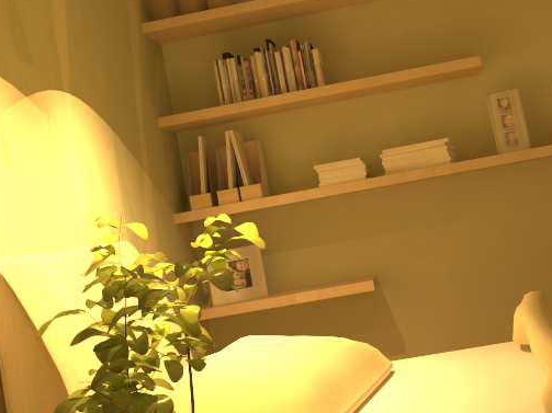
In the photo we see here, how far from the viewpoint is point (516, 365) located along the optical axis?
2.57 meters

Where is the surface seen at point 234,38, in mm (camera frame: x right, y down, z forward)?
(-183, -739, 4248)

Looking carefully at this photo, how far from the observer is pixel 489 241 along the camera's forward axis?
4.10 m

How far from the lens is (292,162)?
13.8 ft

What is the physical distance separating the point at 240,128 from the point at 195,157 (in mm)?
232

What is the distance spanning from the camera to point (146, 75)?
3.94 metres

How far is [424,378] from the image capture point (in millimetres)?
2632

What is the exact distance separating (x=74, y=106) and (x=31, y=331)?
106cm

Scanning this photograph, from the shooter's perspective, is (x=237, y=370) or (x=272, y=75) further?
(x=272, y=75)

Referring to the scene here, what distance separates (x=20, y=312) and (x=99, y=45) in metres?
1.48

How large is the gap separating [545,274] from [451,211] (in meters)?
0.47

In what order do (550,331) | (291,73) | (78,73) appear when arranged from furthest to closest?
1. (291,73)
2. (78,73)
3. (550,331)

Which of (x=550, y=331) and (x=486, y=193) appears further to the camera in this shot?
(x=486, y=193)

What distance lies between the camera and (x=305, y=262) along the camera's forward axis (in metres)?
4.21

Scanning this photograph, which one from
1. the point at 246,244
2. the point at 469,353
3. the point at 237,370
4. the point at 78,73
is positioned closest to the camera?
the point at 237,370

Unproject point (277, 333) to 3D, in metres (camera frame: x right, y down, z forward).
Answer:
(0.01, 0.54, 4.23)

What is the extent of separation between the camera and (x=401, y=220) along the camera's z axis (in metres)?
4.15

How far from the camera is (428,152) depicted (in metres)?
3.88

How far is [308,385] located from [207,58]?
233cm

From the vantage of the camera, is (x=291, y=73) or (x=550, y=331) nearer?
(x=550, y=331)

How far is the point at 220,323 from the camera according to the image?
4268 millimetres

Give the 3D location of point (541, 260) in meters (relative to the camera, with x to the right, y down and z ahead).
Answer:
(1.11, 0.22, 4.07)

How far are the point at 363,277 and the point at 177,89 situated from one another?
1.16m
